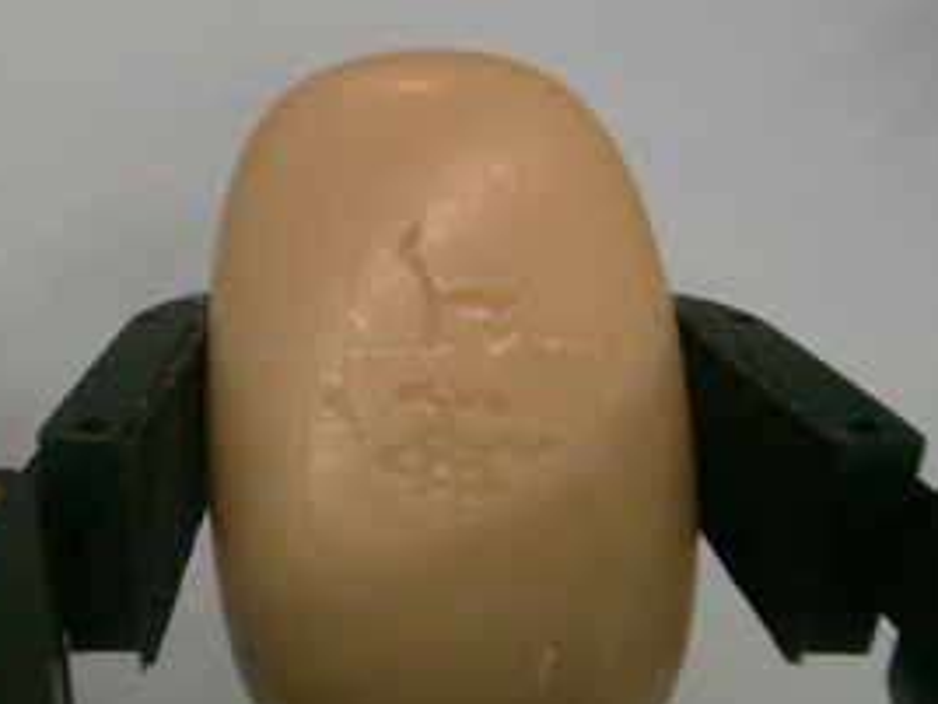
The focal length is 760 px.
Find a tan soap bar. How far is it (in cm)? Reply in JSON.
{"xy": [453, 436], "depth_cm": 7.4}
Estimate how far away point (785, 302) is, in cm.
22.0
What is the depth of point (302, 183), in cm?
8.4
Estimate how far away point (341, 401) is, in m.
0.075
